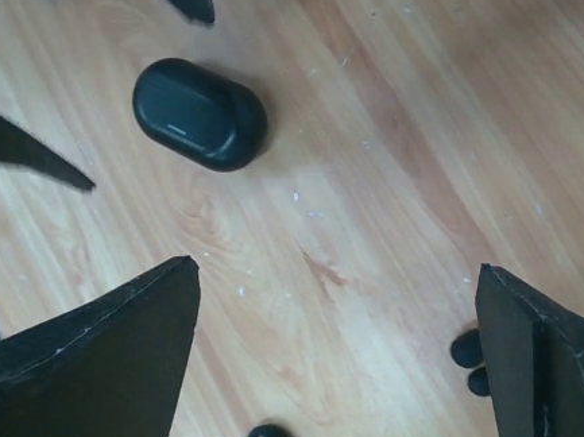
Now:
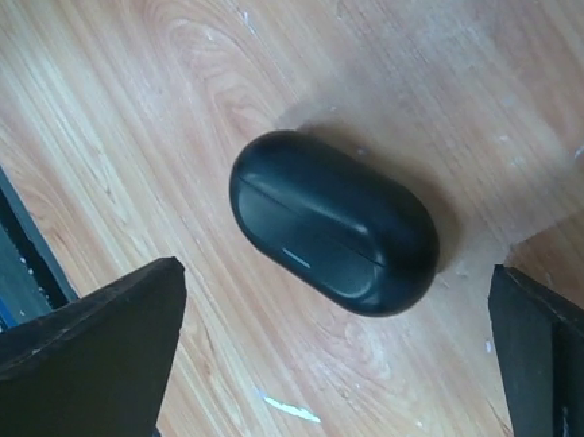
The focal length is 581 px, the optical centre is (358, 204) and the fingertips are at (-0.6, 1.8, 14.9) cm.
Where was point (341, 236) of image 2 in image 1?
[208, 109]
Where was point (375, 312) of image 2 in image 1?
[225, 165]
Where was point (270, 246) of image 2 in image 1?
[156, 128]
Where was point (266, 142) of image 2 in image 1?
[159, 65]
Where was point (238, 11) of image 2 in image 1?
out of view
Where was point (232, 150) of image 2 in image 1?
[131, 80]
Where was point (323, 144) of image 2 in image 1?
[198, 66]
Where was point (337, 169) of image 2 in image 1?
[208, 74]
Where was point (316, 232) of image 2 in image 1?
[193, 107]
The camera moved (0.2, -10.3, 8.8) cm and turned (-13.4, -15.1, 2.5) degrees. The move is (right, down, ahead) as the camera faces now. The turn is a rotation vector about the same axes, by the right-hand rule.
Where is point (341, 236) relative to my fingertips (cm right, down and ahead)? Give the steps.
Match in image 1: (208, 109)
Lens distortion: small
With the camera's turn undone = (208, 109) rotated by (13.4, 15.1, -2.5) degrees = (353, -30)
Shift in y = -30 − 236 = -266 px
Pixels from centre = -30 − 204 = -234 px
Depth = (focal length × move down − pixels from centre × move ahead) ÷ shift = (581 × (-10.3) − (-234) × 8.8) ÷ (-266) = (-5984.3 − (-2059.2)) ÷ (-266) = -3925.1 ÷ (-266) = 14.8 cm
Right of the camera = (x − centre x) × depth ÷ focal length = (341 − 358) × 14.8 ÷ 581 = -0.4 cm
Down from the camera = (y − centre y) × depth ÷ focal length = (236 − 204) × 14.8 ÷ 581 = 0.8 cm
From the fingertips = (right, down, depth) − fingertips = (-0.4, 0.8, 14.8) − (-0.6, 1.8, 14.9) = (0.2, -1.0, -0.1) cm
Would closing now pinch that exact spot? maybe
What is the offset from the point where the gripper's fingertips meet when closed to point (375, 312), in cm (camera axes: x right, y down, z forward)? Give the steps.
Match in image 1: (225, 165)
Lens distortion: small
With the camera's turn undone = (225, 165) rotated by (13.4, 15.1, -2.5) degrees = (374, 29)
Shift in y = 29 − 312 = -283 px
Pixels from centre = 29 − 204 = -175 px
Depth = (focal length × move down − pixels from centre × move ahead) ÷ shift = (581 × (-10.3) − (-175) × 8.8) ÷ (-283) = (-5984.3 − (-1540)) ÷ (-283) = -4444.3 ÷ (-283) = 15.7 cm
Right of the camera = (x − centre x) × depth ÷ focal length = (375 − 358) × 15.7 ÷ 581 = 0.5 cm
Down from the camera = (y − centre y) × depth ÷ focal length = (312 − 204) × 15.7 ÷ 581 = 2.9 cm
From the fingertips = (right, down, depth) − fingertips = (0.5, 2.9, 15.7) − (-0.6, 1.8, 14.9) = (1.1, 1.1, 0.8) cm
Would closing now pinch that exact spot? maybe
